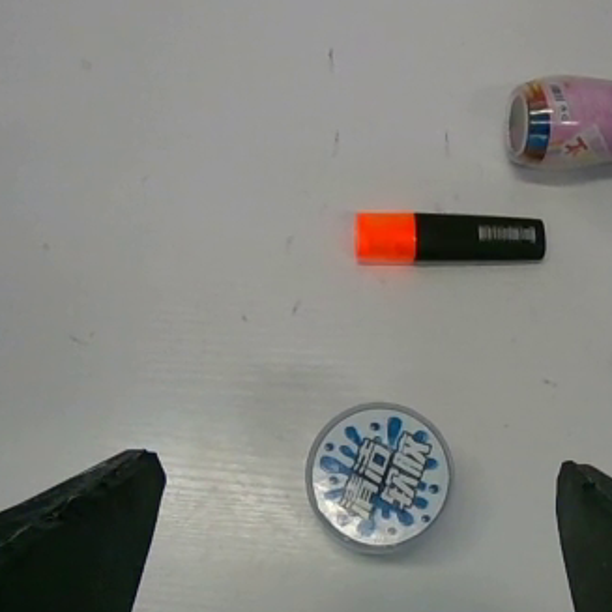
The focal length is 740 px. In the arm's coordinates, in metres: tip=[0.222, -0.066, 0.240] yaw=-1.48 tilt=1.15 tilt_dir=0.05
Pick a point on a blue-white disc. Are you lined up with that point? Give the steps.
Blue-white disc: at (377, 474)
Where the gripper would land if it went straight down: (337, 534)
Offset right in the picture: about 0.016 m
Offset up in the picture: about 0.026 m
Picture right, in the arm's axes = (cos(yaw), sin(yaw)) = (cos(-1.48), sin(-1.48)) = (0.091, -0.996)
Picture up, in the arm's axes = (-sin(yaw), cos(yaw)) = (0.996, 0.091)
Move = offset right * picture right + offset up * picture up = 0.016 * (0.091, -0.996) + 0.026 * (0.996, 0.091) = (0.027, -0.014) m
Target = tip + move = (0.222, -0.066) + (0.027, -0.014) = (0.249, -0.080) m
Length of the move = sqrt(0.027^2 + (-0.014)^2) = 0.030 m
Lined up (within 0.02 m)? 0.030 >= 0.02, so no
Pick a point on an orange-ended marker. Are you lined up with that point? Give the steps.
Orange-ended marker: at (390, 236)
Where the gripper would land if it went straight down: (337, 534)
Offset right in the picture: about 0.025 m
Offset up in the picture: about 0.160 m
Picture right, in the arm's axes = (cos(yaw), sin(yaw)) = (cos(-1.48), sin(-1.48)) = (0.091, -0.996)
Picture up, in the arm's axes = (-sin(yaw), cos(yaw)) = (0.996, 0.091)
Move = offset right * picture right + offset up * picture up = 0.025 * (0.091, -0.996) + 0.160 * (0.996, 0.091) = (0.162, -0.010) m
Target = tip + move = (0.222, -0.066) + (0.162, -0.010) = (0.384, -0.076) m
Length of the move = sqrt(0.162^2 + (-0.010)^2) = 0.162 m
Lined up (within 0.02 m)? 0.162 >= 0.02, so no
